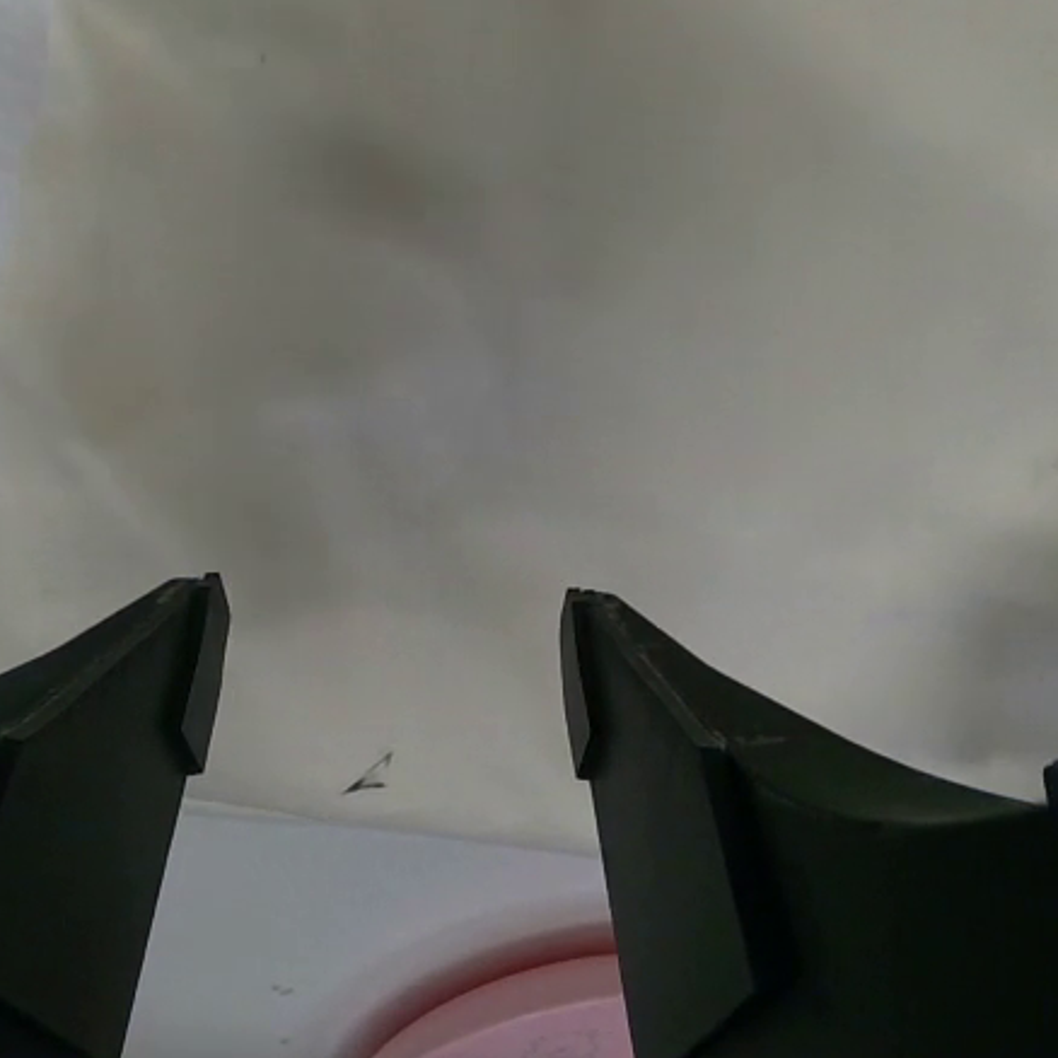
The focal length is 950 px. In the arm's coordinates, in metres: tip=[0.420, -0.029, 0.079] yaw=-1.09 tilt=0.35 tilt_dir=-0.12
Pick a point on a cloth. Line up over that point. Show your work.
Cloth: pixel (706, 264)
Going straight down, the gripper lands at: (337, 417)
Error right in the picture: about 0.076 m
Error up in the picture: about 0.029 m
Picture right, in the arm's axes = (cos(yaw), sin(yaw)) = (cos(-1.09), sin(-1.09)) = (0.462, -0.887)
Picture up, in the arm's axes = (-sin(yaw), cos(yaw)) = (0.887, 0.462)
Move = error right * picture right + error up * picture up = 0.076 * (0.462, -0.887) + 0.029 * (0.887, 0.462) = (0.061, -0.054) m
Goal = tip + move = (0.420, -0.029) + (0.061, -0.054) = (0.481, -0.083) m
Distance to move = sqrt(0.061^2 + (-0.054)^2) = 0.081 m
Lined up before the move (within 0.02 m)? 0.081 >= 0.02, so no
